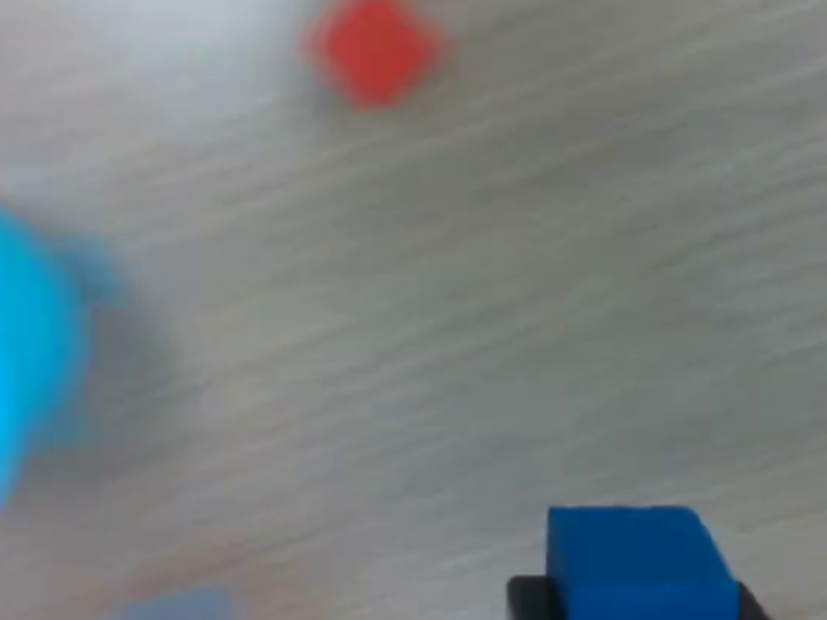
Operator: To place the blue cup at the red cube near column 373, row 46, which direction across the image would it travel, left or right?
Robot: Right
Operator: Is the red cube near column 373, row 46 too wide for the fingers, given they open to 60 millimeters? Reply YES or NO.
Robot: NO
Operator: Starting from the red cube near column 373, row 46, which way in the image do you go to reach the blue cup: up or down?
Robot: Down
